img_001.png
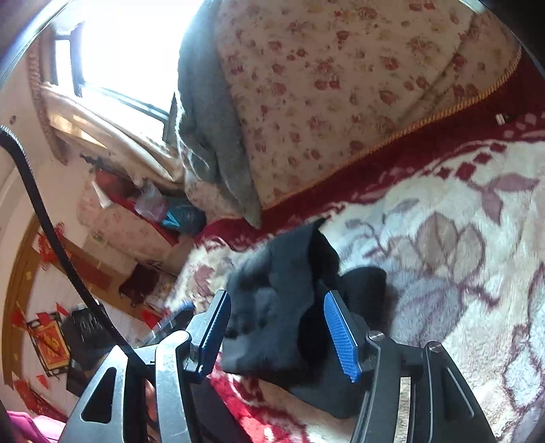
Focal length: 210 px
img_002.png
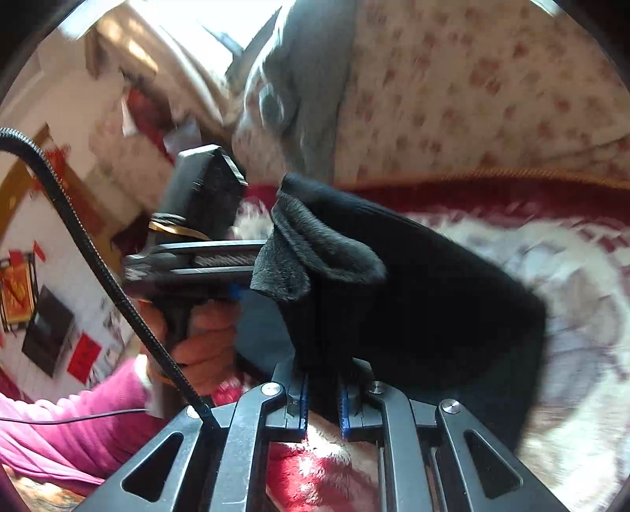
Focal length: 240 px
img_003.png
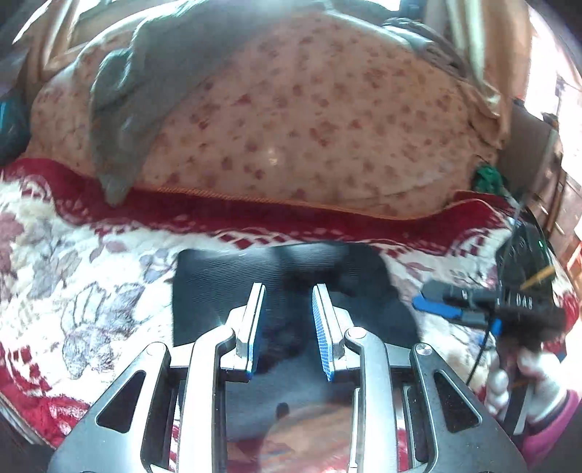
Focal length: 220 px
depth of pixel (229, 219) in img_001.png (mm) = 785
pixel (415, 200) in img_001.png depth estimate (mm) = 185
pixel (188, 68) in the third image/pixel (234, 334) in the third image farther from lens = pixel (188, 68) in the third image
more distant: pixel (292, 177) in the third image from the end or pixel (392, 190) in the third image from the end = pixel (292, 177) in the third image from the end
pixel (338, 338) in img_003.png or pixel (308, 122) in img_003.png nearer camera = pixel (338, 338) in img_003.png
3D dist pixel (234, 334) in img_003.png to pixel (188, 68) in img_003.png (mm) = 493
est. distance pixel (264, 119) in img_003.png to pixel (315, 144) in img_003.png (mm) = 119
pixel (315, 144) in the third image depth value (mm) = 437
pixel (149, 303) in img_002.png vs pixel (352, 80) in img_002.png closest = pixel (149, 303) in img_002.png
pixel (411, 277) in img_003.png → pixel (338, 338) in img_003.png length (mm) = 321
